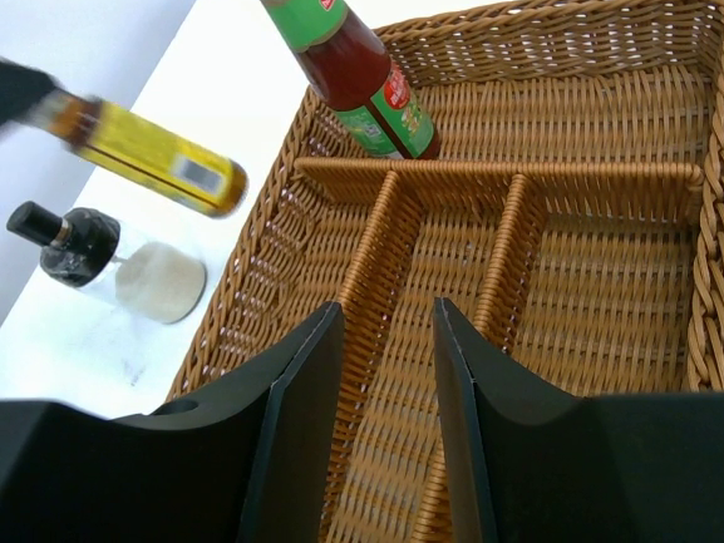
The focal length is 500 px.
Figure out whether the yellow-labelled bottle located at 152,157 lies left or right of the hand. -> Looks like left.
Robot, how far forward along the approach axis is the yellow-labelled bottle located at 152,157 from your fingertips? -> Around 0.14 metres forward.
